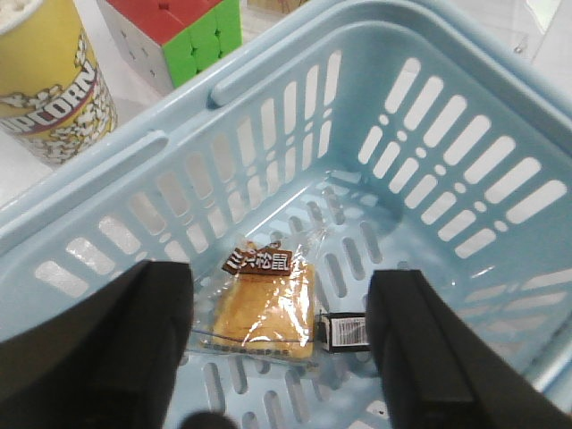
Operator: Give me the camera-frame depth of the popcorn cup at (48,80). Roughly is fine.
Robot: 307 mm.
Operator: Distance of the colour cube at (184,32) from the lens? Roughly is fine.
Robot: 367 mm.
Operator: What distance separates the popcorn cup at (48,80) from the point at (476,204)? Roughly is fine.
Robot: 317 mm.
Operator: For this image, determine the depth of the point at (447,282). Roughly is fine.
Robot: 377 mm.
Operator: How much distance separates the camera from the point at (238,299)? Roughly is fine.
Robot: 321 mm.
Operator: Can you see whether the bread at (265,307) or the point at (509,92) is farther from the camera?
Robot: The bread at (265,307).
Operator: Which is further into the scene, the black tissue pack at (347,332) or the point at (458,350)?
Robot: The black tissue pack at (347,332).
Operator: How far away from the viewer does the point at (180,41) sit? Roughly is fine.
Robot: 370 mm.
